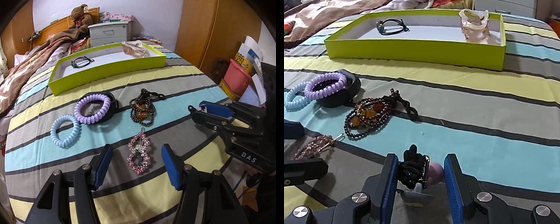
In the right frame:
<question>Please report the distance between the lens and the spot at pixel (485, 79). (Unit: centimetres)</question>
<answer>21.3 cm</answer>
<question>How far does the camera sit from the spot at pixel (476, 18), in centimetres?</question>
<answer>28.7 cm</answer>
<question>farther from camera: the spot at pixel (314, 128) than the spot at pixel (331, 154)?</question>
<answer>yep</answer>
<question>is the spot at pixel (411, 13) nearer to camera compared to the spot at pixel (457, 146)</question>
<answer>nope</answer>
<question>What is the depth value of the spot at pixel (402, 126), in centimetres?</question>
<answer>17.5 cm</answer>
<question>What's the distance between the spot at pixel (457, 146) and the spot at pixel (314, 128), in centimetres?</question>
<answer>14.3 cm</answer>
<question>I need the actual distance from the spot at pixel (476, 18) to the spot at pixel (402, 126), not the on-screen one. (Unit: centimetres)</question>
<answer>22.6 cm</answer>
